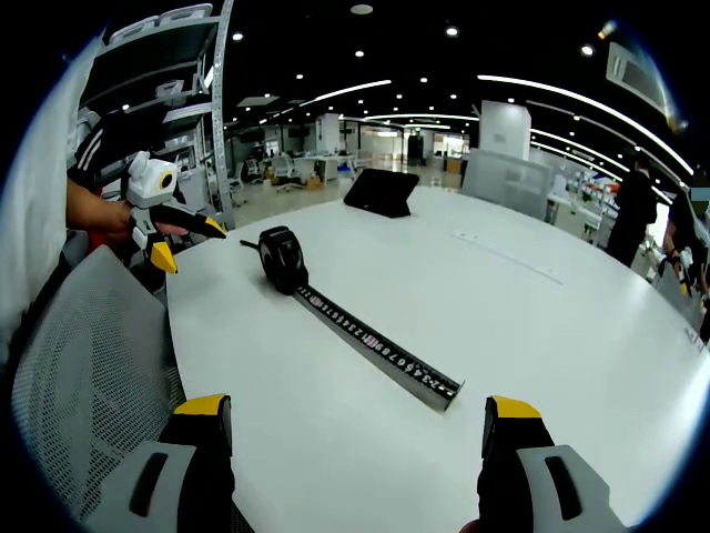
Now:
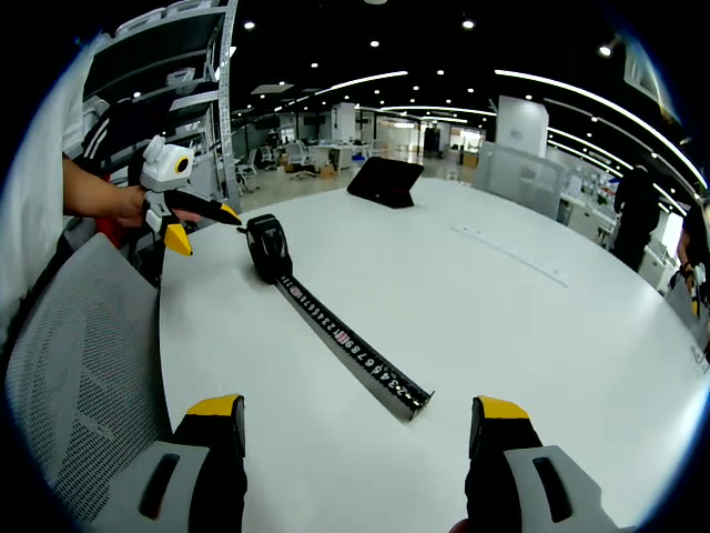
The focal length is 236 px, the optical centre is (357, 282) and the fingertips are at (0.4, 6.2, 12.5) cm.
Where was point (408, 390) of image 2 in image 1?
[441, 383]
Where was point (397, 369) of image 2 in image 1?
[428, 365]
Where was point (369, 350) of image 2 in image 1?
[400, 351]
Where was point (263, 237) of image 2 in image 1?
[280, 248]
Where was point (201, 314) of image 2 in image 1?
[213, 326]
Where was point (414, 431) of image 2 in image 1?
[449, 419]
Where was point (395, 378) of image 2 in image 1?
[427, 373]
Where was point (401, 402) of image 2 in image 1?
[436, 394]
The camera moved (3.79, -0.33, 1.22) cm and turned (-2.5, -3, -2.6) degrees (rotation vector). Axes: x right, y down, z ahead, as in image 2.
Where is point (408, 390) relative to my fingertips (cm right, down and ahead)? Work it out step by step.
In image 1: (441, 383)
Lens distortion: too large to triangulate
Depth: about 17.2 cm
Right of the camera: about 4.1 cm
Down from the camera: about 8.7 cm
Offset = (right, down, depth) - fingertips = (4.1, 8.7, 17.2) - (0.4, 6.2, 12.5) = (3.7, 2.5, 4.7) cm
Between the fingers? no
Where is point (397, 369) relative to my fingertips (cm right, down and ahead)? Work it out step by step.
In image 1: (428, 365)
Lens distortion: too large to triangulate
Depth: about 19.0 cm
Right of the camera: about 3.4 cm
Down from the camera: about 7.4 cm
Offset = (right, down, depth) - fingertips = (3.4, 7.4, 19.0) - (0.4, 6.2, 12.5) = (3.0, 1.2, 6.5) cm
Between the fingers? no
